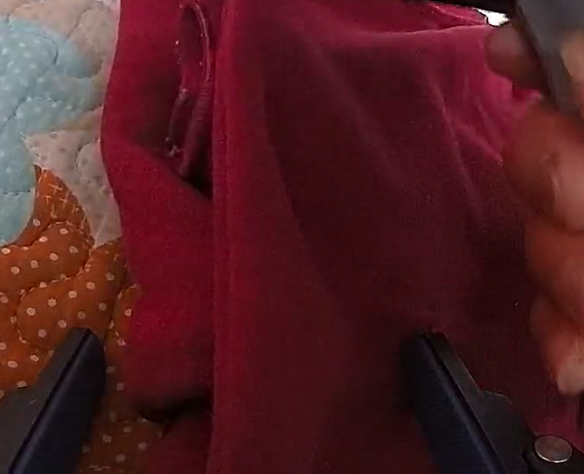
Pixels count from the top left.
Distance from camera to point [468, 80] minus distance to point [573, 282]: what is it? Tell me briefly.

Close to 9.9 centimeters.

Kindly provide the distance between point [357, 368] and point [468, 80]. Tell me briefly.

Looks like 11.8 centimeters.

How much distance lies between point [370, 284] and point [133, 10], point to point? Tell me briefly.

approx 10.5 centimeters

does point [133, 10] sit further than 8 centimeters away from the lens
Return a boolean.

true

How far off is point [344, 443] from point [59, 197]? Tell me briefly.

I'd say 9.0 centimeters.

